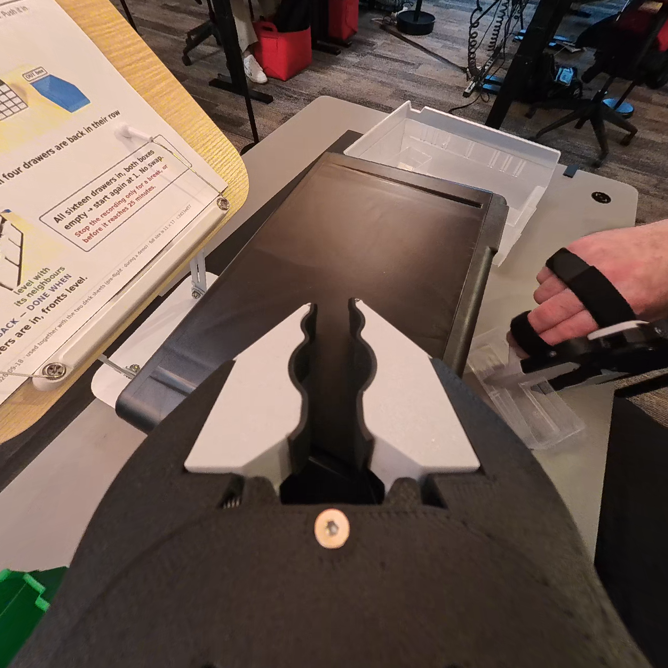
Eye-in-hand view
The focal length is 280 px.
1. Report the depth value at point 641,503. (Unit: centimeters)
around 31.1 centimeters
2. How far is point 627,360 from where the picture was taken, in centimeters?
around 23.1 centimeters
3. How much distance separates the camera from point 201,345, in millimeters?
around 158 millimeters
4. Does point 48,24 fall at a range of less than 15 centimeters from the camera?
no
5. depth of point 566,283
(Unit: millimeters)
around 246 millimeters
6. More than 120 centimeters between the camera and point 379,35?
yes
